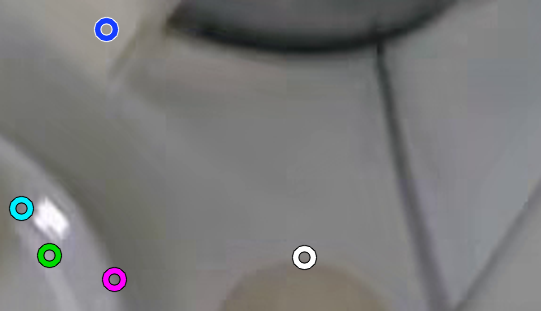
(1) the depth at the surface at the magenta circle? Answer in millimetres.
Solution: It's 380 mm away.
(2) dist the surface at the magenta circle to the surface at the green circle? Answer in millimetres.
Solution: Best guess: 41 mm.
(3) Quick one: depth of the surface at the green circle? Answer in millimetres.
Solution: I'd say 375 mm.
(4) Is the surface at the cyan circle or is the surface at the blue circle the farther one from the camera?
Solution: The surface at the cyan circle is further away.
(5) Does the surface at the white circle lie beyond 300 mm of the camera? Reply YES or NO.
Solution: YES
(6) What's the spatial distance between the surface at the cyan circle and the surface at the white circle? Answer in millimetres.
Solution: roughly 190 mm
